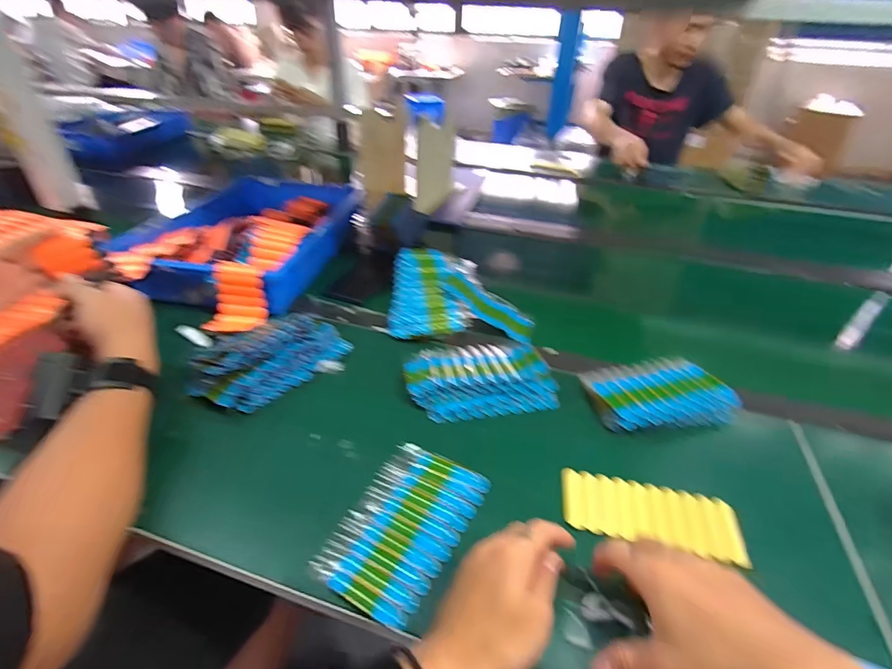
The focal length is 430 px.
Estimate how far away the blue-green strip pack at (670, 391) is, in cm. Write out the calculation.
Opposite edges: (591, 400), (733, 390)
Actual size ≈ 17.2 cm
Apparent size = √((733 − 591)² + (400 − 390)²) = 142 px
Distance from the camera = focal length × actual size ÷ apparent size = 430 × 17.2 ÷ 142 = 52.1 cm
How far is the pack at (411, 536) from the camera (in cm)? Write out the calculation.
Opposite edges: (445, 458), (351, 606)
Actual size ≈ 15.7 cm
Apparent size = √((445 − 351)² + (606 − 458)²) = 175 px
Distance from the camera = focal length × actual size ÷ apparent size = 430 × 15.7 ÷ 175 = 38.6 cm
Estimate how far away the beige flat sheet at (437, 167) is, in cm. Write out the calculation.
Opposite edges: (431, 122), (428, 215)
Actual size ≈ 21.3 cm
Apparent size = √((431 − 428)² + (215 − 122)²) = 93 px
Distance from the camera = focal length × actual size ÷ apparent size = 430 × 21.3 ÷ 93 = 98.5 cm
